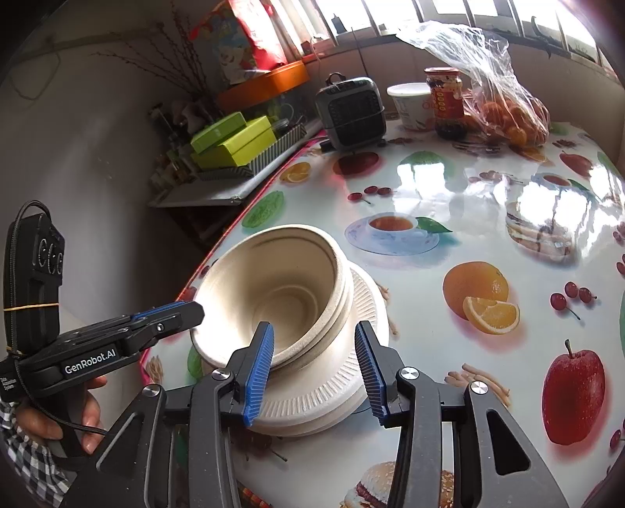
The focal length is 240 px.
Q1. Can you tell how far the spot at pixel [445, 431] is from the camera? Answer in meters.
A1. roughly 0.121 meters

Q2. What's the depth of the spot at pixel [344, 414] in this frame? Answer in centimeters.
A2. roughly 14.8 centimeters

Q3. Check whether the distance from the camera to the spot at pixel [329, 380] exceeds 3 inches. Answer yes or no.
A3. yes

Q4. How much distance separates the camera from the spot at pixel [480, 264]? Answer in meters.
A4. roughly 0.189 meters

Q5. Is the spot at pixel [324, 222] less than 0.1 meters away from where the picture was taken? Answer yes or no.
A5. no

